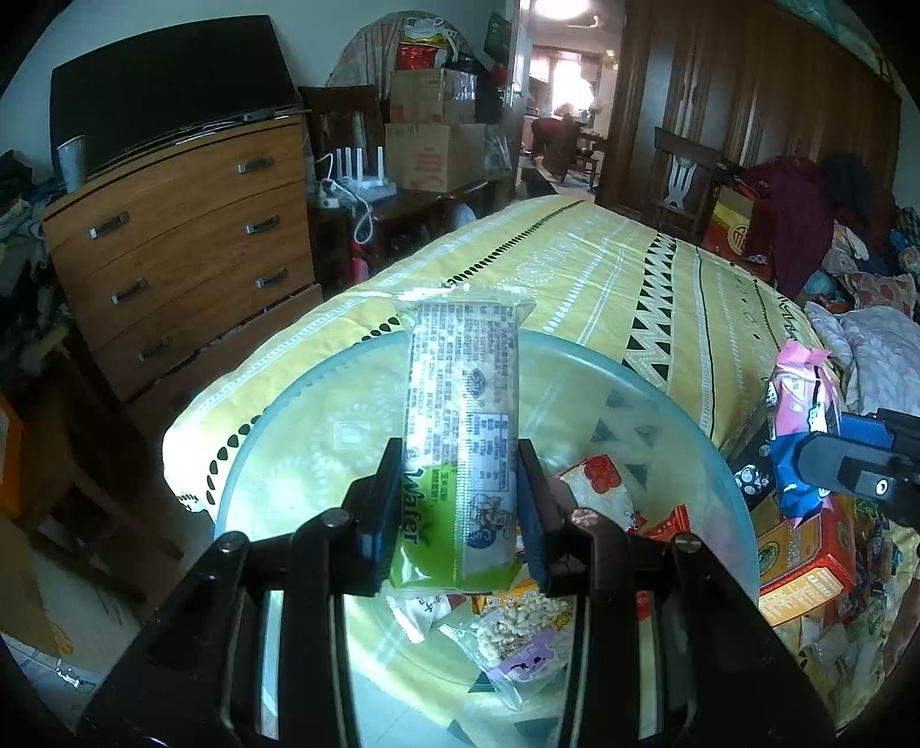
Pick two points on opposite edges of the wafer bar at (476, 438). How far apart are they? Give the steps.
Real size ≈ 3.4 cm
Endpoints: (403, 435), (516, 441)
Size in the image = √((516 − 403)² + (441 − 435)²) = 113 px
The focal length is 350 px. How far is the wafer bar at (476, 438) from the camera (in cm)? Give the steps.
Depth = focal length × real size / size in the image = 350 × 3.4 / 113 = 10.5 cm
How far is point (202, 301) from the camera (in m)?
0.78
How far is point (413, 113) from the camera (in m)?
1.29
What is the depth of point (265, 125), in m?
0.69
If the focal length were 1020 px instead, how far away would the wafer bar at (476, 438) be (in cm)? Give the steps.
Depth = focal length × real size / size in the image = 1020 × 3.4 / 113 = 30.7 cm
